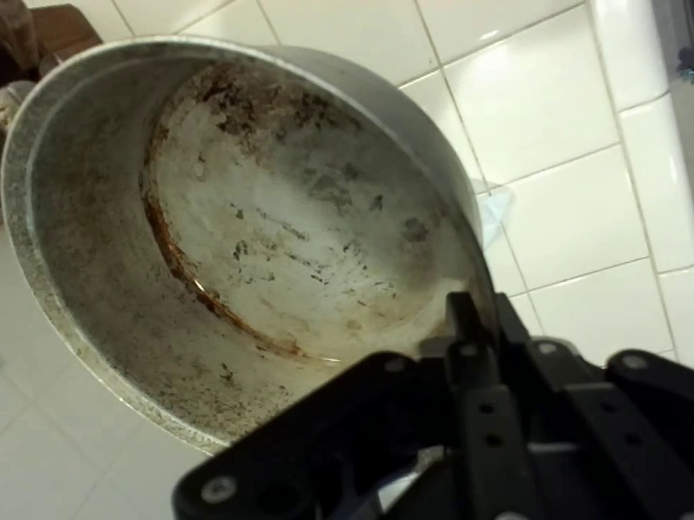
Input: What's the depth of pixel [299, 201] in this frame? Use inches. Leave out the unit.
Output: 8.0
Input: What is the depth value of pixel [166, 273]? Use inches. Leave out the unit.
Output: 8.9
Input: Let me know the depth of pixel [634, 339]. Use inches. Leave out the unit.
Output: 19.7
Input: Estimate depth: pixel [561, 381]. Use inches. Leave out the unit.
Output: 4.3
Input: In this image, is pixel [356, 170] over 20 inches away from the camera? (yes/no)
Output: No.
Input: From where the camera is, is pixel [329, 121] the more distant one compared to pixel [615, 404]? (yes/no)
Output: Yes.
Input: Tell me how far it is between pixel [166, 273] and pixel [299, 201]. Use inches. Leave out the unit.
Output: 2.7
